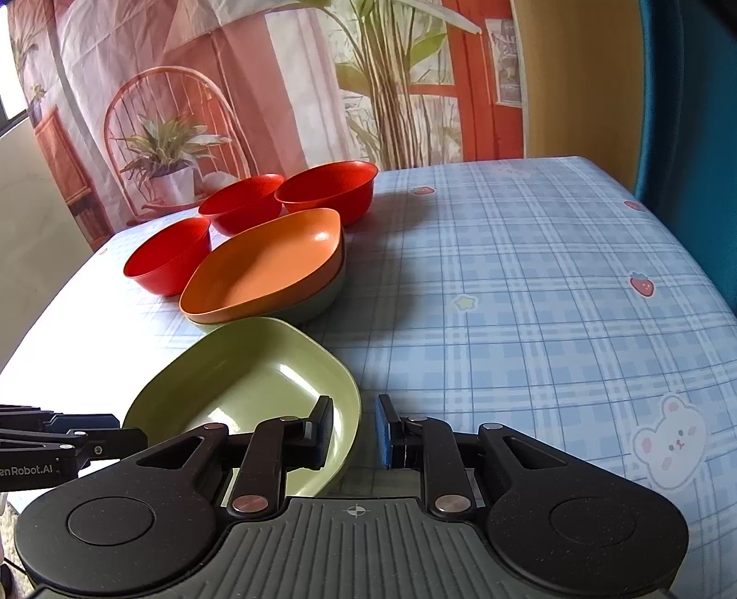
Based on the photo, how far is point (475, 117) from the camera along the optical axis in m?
0.470

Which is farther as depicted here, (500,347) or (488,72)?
(488,72)

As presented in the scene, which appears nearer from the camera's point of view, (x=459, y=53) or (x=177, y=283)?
(x=177, y=283)

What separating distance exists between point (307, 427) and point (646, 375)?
0.738 ft

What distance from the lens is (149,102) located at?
0.534m

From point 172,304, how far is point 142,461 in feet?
1.054

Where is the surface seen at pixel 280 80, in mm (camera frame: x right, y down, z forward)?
(-136, -434, 495)

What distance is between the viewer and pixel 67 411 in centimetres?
25.4

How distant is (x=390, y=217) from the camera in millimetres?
377

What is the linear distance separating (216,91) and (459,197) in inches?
20.11

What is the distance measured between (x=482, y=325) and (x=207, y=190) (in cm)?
69.2

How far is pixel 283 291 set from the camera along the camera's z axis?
0.731ft

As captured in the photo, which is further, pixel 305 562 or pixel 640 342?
pixel 640 342

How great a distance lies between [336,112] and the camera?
0.530 meters

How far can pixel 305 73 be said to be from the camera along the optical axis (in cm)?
48.0

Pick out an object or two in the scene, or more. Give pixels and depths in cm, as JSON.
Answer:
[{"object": "plant", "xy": [170, 152], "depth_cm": 62.4}]

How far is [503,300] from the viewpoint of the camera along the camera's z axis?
0.248 metres

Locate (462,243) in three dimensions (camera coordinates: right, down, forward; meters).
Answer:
(0.101, -0.076, 0.313)
